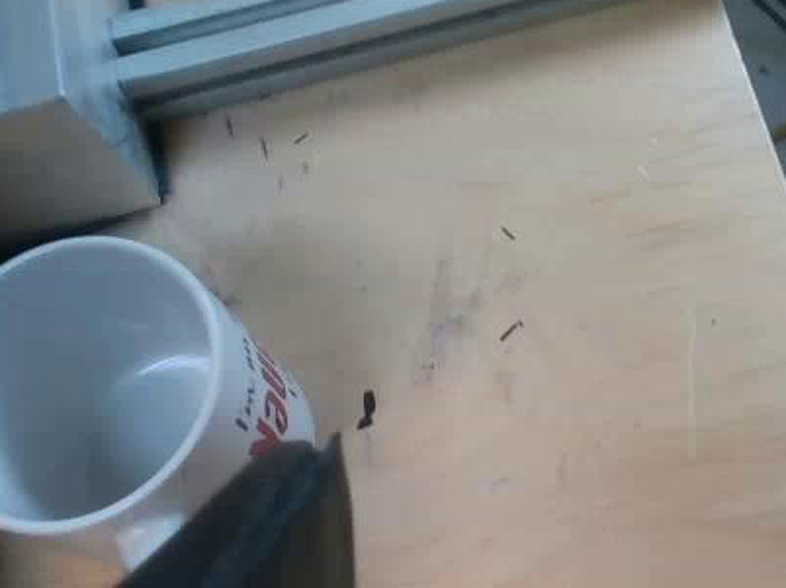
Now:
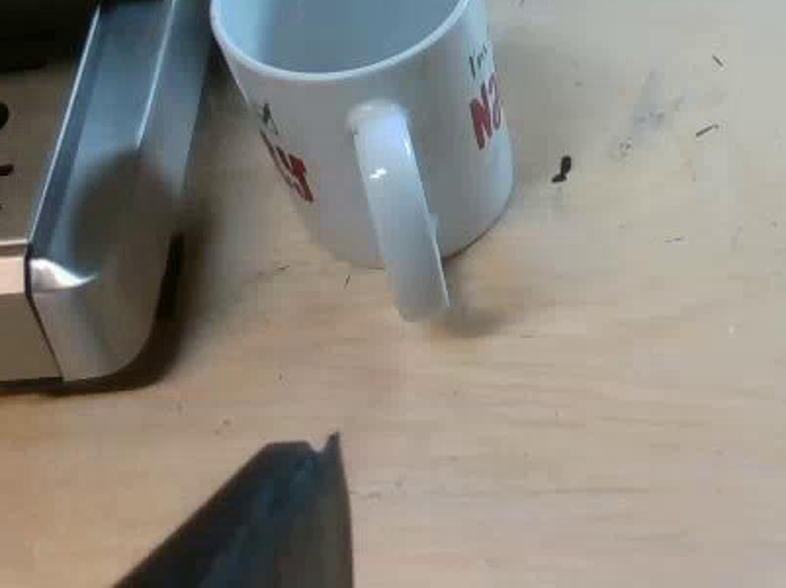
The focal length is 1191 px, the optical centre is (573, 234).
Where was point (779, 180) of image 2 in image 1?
[595, 385]
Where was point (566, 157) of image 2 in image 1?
[367, 392]
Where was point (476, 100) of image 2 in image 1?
[252, 443]
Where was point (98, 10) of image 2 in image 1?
out of view
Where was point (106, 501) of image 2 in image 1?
out of view
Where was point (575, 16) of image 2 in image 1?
[344, 195]
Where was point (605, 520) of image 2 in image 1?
out of view
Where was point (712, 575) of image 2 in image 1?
out of view
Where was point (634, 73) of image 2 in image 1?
[421, 264]
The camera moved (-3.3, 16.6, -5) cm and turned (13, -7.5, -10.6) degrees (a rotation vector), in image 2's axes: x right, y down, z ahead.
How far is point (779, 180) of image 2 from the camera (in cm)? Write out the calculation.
Same point in image 1: (595, 385)
Lens distortion: small
With the camera's turn undone = (595, 385) rotated by (-13, 7.5, 10.6) degrees = (701, 691)
Parallax in y = 691 - 180 = 511 px
Pixels from centre = 691 - 234 = 457 px
Depth = (focal length · move down - pixels from centre · move ahead) / parallax = (1191 · 16.6 - 457 · (-5)) / 511 = (19770.6 - (-2285)) / 511 = 22055.6 / 511 = 43.2 cm
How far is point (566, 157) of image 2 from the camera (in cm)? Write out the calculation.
Same point in image 1: (367, 392)
Lens distortion: small
With the camera's turn undone = (367, 392) rotated by (-13, 7.5, 10.6) degrees = (466, 646)
Parallax in y = 646 - 157 = 489 px
Pixels from centre = 646 - 234 = 412 px
Depth = (focal length · move down - pixels from centre · move ahead) / parallax = (1191 · 16.6 - 412 · (-5)) / 489 = (19770.6 - (-2060)) / 489 = 21830.6 / 489 = 44.6 cm
